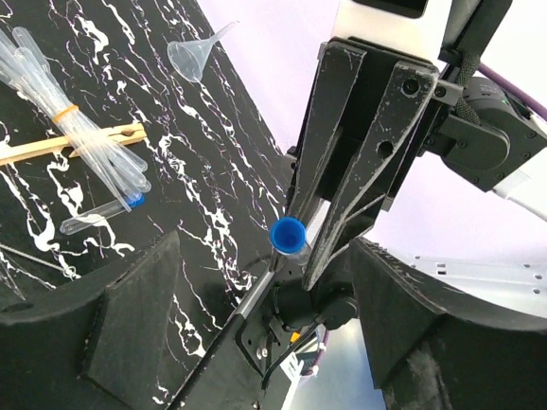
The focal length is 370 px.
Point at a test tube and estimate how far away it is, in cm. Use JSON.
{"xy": [289, 233], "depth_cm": 13.9}
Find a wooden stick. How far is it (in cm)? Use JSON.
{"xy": [129, 133], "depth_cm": 38.6}
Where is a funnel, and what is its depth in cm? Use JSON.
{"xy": [189, 55], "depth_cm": 51.6}
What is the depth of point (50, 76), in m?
0.299
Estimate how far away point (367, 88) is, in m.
0.200
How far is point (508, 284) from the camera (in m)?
0.369
